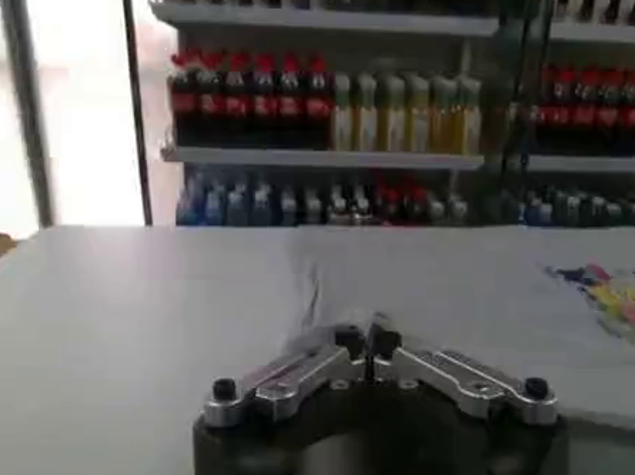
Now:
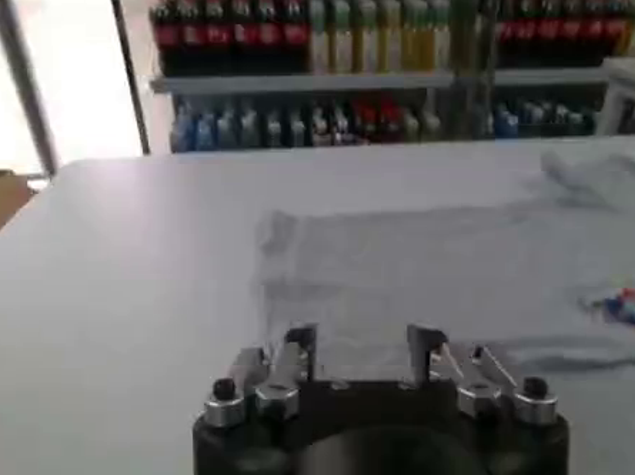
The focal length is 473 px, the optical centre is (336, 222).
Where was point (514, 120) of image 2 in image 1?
[548, 209]
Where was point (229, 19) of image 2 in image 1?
[249, 89]
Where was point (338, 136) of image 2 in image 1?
[358, 216]
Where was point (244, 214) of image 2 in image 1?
[253, 310]
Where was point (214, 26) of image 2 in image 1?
[233, 96]
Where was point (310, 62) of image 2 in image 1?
[332, 137]
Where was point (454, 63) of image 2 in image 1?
[484, 146]
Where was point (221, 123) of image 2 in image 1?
[233, 196]
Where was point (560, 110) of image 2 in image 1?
[597, 201]
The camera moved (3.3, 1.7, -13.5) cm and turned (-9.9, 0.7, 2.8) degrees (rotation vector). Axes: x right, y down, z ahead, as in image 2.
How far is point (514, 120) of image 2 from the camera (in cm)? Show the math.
Same point in image 1: (548, 209)
Lens distortion: small
Corrected for the turn = (548, 209) rotated by (9.9, -0.7, -2.8) degrees = (543, 116)
Disparity in x = 543 - 514 = 29 px
Pixels from centre = 543 - 336 = 207 px
Depth = (focal length × move right - pixels from centre × move ahead) / disparity = (473 × 3.3 - 207 × (-13.5)) / 29 = (1560.9 - (-2794.5)) / 29 = 4355.4 / 29 = 150.2 cm
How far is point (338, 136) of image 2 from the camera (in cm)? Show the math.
Same point in image 1: (358, 216)
Lens distortion: small
Corrected for the turn = (358, 216) rotated by (9.9, -0.7, -2.8) degrees = (350, 132)
Disparity in x = 350 - 338 = 12 px
Pixels from centre = 350 - 336 = 14 px
Depth = (focal length × move right - pixels from centre × move ahead) / disparity = (473 × 3.3 - 14 × (-13.5)) / 12 = (1560.9 - (-189)) / 12 = 1749.9 / 12 = 145.8 cm
